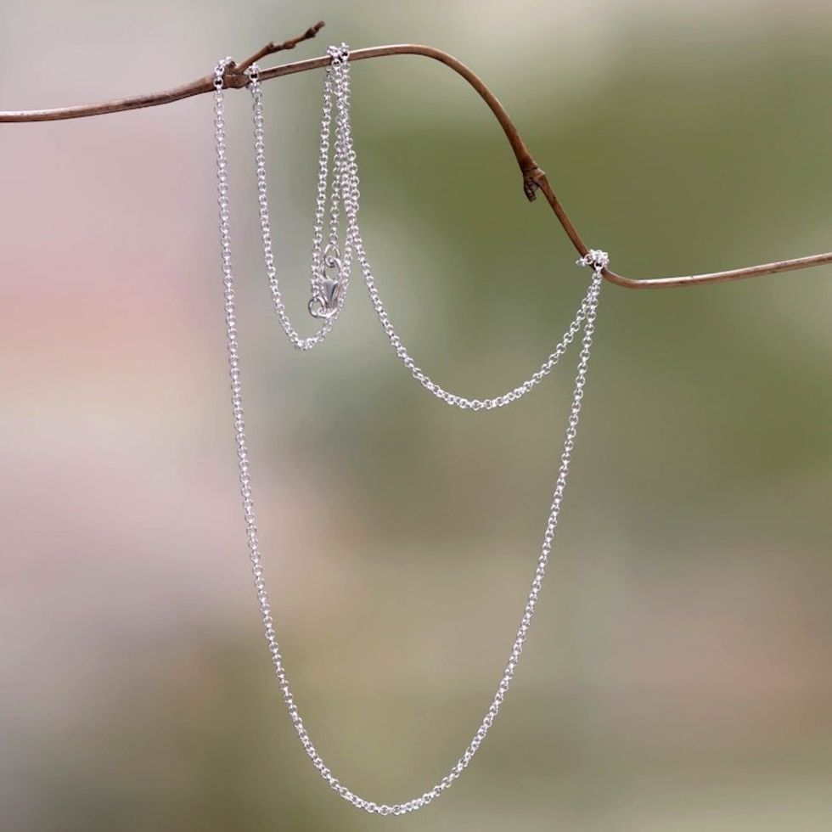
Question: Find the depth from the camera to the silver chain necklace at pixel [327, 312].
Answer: Roughly 25 cm.

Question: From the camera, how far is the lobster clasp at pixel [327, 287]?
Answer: Roughly 25 cm.

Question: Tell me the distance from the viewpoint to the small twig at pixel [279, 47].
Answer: Roughly 23 cm.

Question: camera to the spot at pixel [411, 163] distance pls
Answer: Roughly 31 cm.

